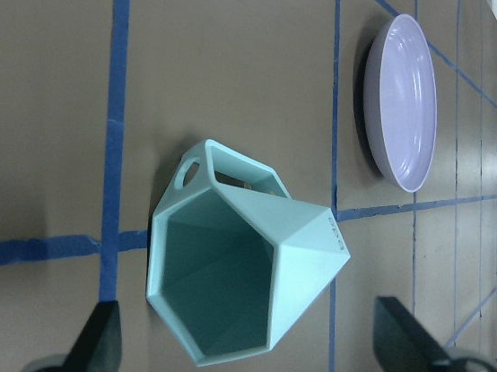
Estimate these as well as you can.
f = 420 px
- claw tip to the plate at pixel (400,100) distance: 0.425 meters
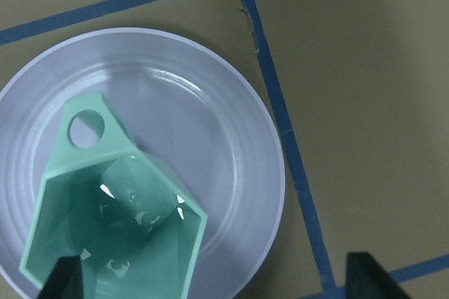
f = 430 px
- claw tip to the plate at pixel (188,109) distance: 0.145 meters
